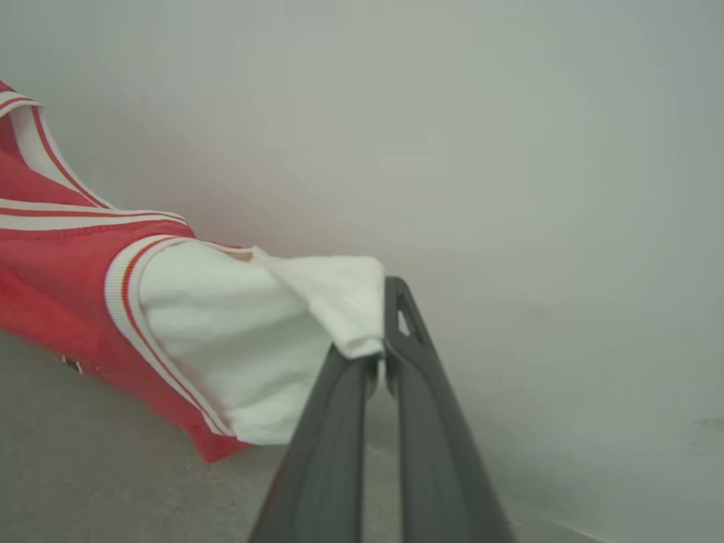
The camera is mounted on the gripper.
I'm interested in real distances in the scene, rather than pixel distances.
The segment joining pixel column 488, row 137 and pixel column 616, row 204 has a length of 10.9 centimetres.
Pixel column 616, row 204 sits 26.3 centimetres from the camera.
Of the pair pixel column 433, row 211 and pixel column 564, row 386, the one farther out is pixel column 564, row 386.
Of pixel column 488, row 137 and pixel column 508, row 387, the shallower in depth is pixel column 488, row 137.
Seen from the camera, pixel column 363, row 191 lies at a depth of 32.2 centimetres.
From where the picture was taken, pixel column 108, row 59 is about 33.2 centimetres away.
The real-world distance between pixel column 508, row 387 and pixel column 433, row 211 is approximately 21.5 centimetres.
